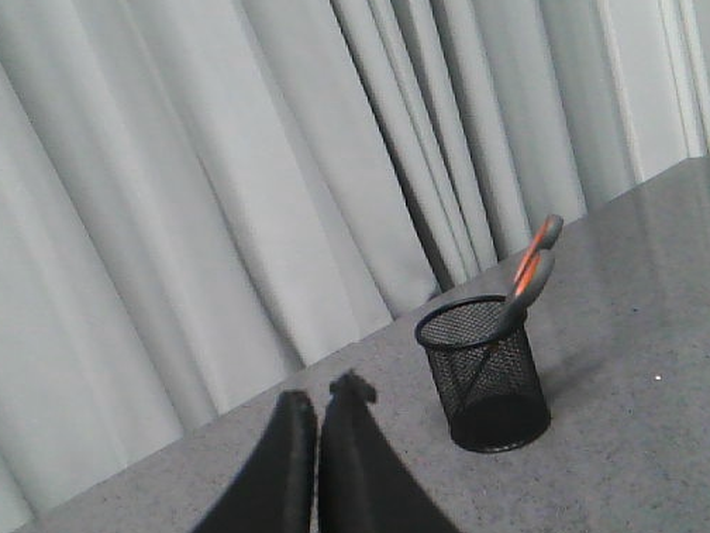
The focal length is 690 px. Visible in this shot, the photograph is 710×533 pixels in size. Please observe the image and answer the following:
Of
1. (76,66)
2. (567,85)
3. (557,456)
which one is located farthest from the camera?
(567,85)

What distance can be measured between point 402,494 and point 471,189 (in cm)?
88.6

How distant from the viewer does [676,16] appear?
3.477ft

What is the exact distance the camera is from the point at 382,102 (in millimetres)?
847

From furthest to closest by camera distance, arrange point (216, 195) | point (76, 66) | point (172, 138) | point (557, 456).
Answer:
point (216, 195) → point (172, 138) → point (76, 66) → point (557, 456)

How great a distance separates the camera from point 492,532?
469mm

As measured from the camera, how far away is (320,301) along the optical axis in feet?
2.596

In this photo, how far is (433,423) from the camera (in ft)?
2.000

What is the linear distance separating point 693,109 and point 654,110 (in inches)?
2.54

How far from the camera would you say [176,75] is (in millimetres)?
704

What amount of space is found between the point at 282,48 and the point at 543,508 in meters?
0.552

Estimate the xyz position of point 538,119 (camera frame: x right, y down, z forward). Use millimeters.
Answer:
(261, -210, 999)

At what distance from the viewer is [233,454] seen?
0.658m

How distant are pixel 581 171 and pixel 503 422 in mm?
628

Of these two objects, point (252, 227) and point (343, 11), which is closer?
point (252, 227)

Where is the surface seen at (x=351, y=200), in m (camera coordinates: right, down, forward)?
(-0.004, -0.081, 0.854)

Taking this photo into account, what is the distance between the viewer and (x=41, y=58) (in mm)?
637

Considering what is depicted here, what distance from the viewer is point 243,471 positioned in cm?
8.6

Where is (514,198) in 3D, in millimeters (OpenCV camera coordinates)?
(221, -95, 972)

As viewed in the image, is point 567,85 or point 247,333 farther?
point 567,85

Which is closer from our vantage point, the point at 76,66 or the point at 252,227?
the point at 76,66

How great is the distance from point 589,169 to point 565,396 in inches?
22.81

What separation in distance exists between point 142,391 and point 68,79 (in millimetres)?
307
